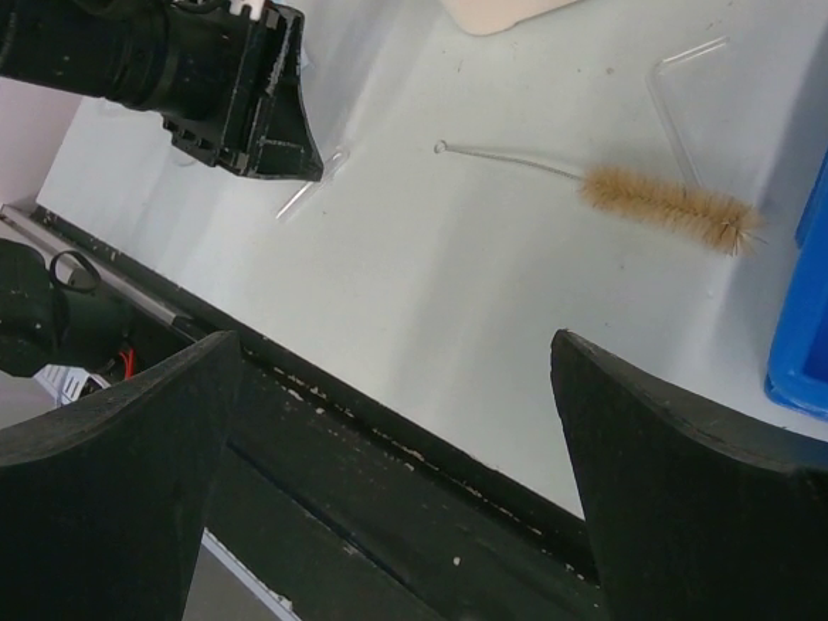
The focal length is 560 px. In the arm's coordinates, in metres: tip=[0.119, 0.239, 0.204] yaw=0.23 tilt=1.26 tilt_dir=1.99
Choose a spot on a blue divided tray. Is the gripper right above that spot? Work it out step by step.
Blue divided tray: at (806, 380)
Where the gripper would land: (573, 408)
Error right in the image ≈ 0.099 m
Error up in the image ≈ -0.004 m
Image right, in the arm's axes = (cos(yaw), sin(yaw)) = (cos(0.23), sin(0.23)) = (0.974, 0.228)
Image up, in the arm's axes = (-sin(yaw), cos(yaw)) = (-0.228, 0.974)
Move = error right × image right + error up × image up = 0.099 × (0.974, 0.228) + (-0.004) × (-0.228, 0.974) = (0.097, 0.019) m
Target = tip + move = (0.119, 0.239) + (0.097, 0.019) = (0.216, 0.258) m
Distance to move = √(0.097² + 0.019²) = 0.099 m
Lined up (within 0.02 m)? 0.099 ≥ 0.02, so no
